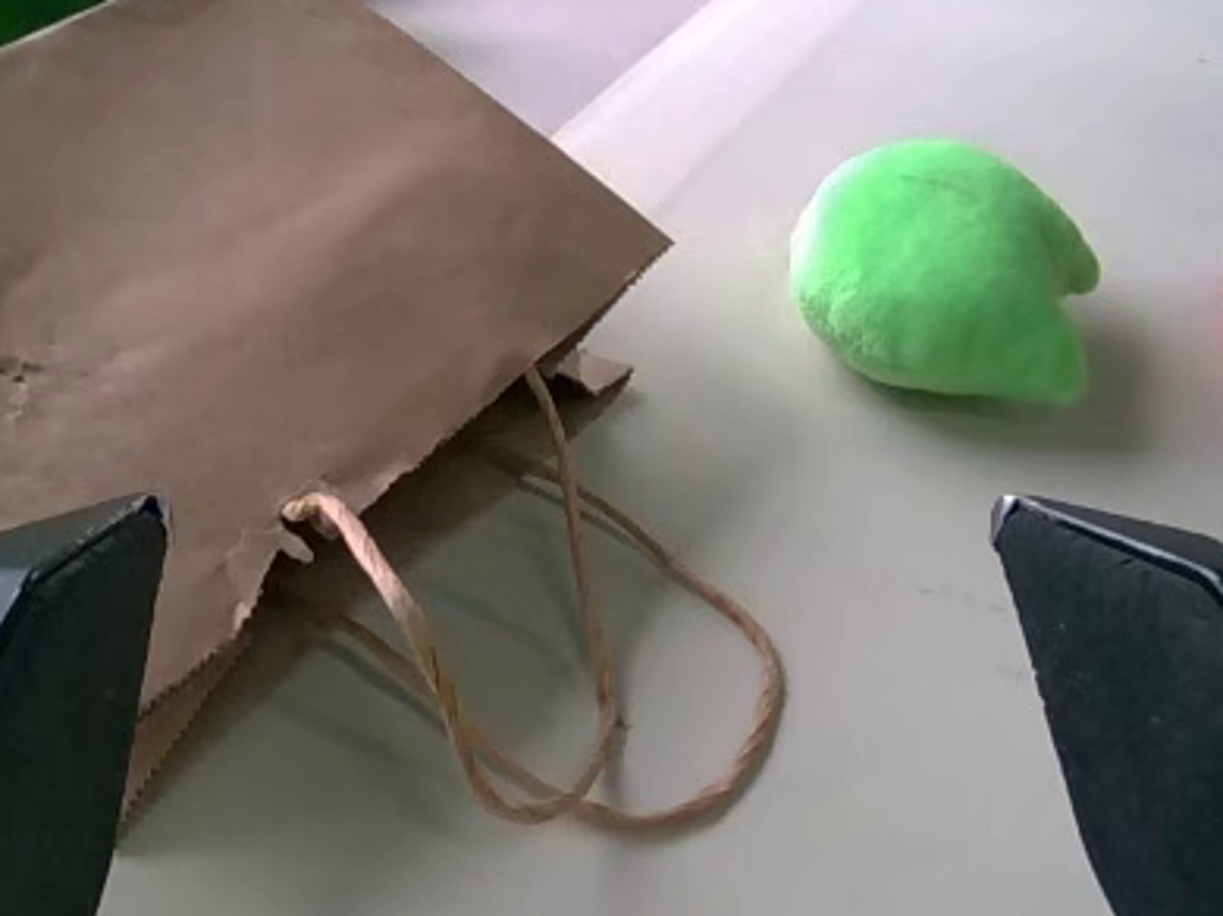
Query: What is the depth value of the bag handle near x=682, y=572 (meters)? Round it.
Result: Roughly 0.30 m
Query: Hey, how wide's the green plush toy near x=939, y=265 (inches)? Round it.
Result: Roughly 3 in
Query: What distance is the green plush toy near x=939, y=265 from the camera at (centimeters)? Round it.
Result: Roughly 31 cm
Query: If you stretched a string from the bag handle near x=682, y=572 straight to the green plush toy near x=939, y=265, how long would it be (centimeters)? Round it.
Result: Roughly 10 cm
